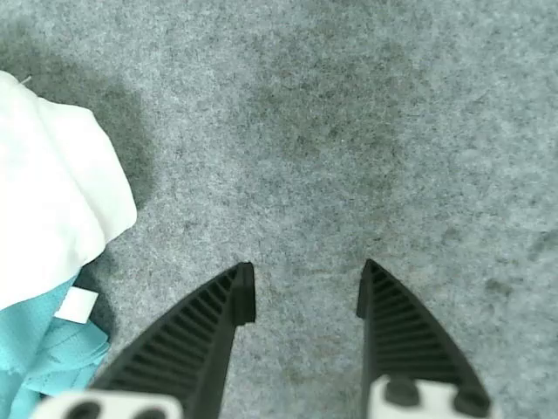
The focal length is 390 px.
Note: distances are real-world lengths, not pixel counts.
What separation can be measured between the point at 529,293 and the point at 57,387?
0.224m

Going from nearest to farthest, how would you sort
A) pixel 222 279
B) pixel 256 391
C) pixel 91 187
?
pixel 222 279 → pixel 91 187 → pixel 256 391

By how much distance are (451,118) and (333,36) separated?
0.063m

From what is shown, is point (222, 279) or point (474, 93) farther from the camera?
point (474, 93)

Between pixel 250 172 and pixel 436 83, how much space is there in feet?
0.298

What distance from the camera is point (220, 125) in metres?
0.177

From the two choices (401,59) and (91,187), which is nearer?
(91,187)

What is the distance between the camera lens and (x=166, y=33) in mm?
171

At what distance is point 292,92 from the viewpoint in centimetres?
17.5

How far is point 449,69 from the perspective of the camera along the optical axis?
0.569 ft

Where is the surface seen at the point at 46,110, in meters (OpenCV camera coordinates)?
(-0.084, -0.037, 0.144)

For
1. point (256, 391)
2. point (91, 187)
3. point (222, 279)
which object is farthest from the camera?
point (256, 391)

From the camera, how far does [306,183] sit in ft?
0.592

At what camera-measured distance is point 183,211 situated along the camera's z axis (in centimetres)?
18.2

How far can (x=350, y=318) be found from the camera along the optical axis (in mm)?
189

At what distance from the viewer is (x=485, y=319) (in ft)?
0.621

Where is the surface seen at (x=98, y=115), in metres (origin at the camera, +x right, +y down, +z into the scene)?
(-0.079, -0.042, 0.176)

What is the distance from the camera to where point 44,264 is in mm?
135

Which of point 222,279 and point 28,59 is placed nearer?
point 222,279

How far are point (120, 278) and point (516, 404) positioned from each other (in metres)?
0.204

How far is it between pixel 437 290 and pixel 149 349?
0.143 metres

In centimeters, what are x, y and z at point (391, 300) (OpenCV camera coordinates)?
(3.1, 2.4, 10.6)

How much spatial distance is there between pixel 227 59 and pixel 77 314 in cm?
12.5
